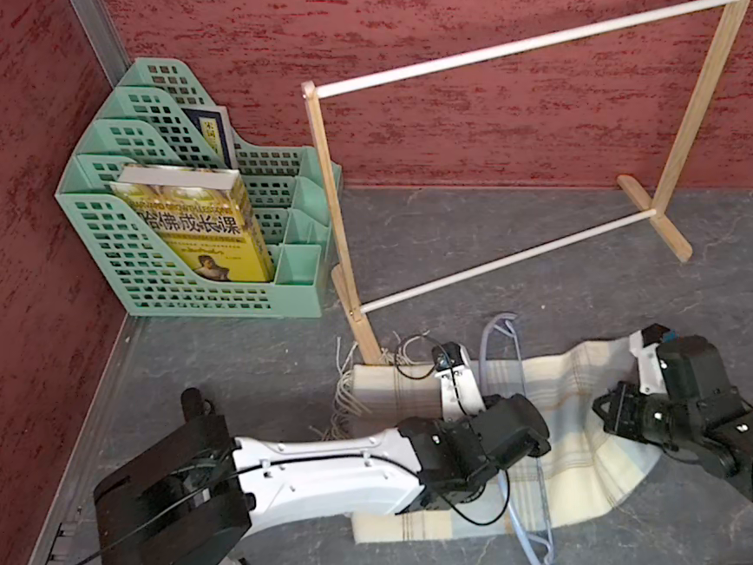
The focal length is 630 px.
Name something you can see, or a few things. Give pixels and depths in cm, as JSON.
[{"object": "wooden clothes rack", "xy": [657, 204], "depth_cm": 116.2}, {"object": "green plastic file organizer", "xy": [183, 218], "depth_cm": 90.1}, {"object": "dark book in organizer", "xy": [214, 121], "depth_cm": 110.3}]
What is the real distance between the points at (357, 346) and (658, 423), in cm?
47.5
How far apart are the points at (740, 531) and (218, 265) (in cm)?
84.2
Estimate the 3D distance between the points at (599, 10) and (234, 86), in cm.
62.3
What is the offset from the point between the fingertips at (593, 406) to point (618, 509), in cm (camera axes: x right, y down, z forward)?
2.7, 13.0, -2.9
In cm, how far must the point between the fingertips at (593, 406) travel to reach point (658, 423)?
14.3
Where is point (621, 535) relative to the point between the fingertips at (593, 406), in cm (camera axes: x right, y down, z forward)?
3.0, 16.4, -2.9
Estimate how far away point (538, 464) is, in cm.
87.6
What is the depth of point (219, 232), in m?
0.920
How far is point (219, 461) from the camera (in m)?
0.477
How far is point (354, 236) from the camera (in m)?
1.162
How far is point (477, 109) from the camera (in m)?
1.121
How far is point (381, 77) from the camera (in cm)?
71.7
